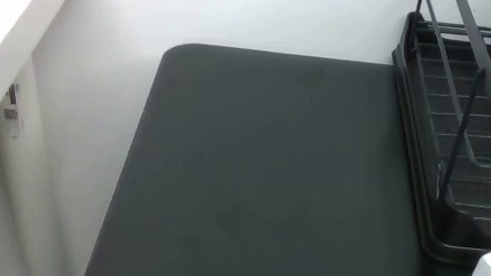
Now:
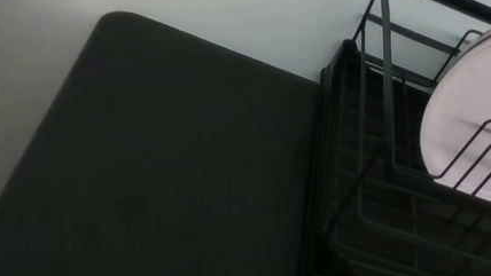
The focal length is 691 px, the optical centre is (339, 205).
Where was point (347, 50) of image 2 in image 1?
[413, 23]
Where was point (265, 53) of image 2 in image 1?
[331, 50]
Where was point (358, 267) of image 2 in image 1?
[485, 225]
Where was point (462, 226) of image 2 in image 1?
out of view
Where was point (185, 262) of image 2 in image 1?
[299, 260]
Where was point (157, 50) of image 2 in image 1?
[224, 71]
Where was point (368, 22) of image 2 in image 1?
out of view
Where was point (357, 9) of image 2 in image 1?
out of view
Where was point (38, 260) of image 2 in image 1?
out of view
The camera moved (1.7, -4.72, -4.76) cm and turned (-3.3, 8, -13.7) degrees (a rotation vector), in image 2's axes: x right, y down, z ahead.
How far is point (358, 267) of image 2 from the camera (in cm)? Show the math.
Match in image 1: (485, 225)
Lens distortion: small
Without the rotation = (485, 225) rotated by (3.3, -8, 13.7) degrees = (383, 207)
Parallax in y = 207 − 267 = -60 px
Pixels from centre = 207 − 205 = 2 px
Depth = (focal length × move down − pixels from centre × move ahead) ÷ parallax = (691 × (-4.72) − 2 × (-4.76)) ÷ (-60) = (-3261.52 − (-9.52)) ÷ (-60) = -3252 ÷ (-60) = 54.2 cm
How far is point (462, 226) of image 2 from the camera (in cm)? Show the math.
Match in image 1: out of view, so can't triangulate
Depth by eye ≈ 65.0 cm
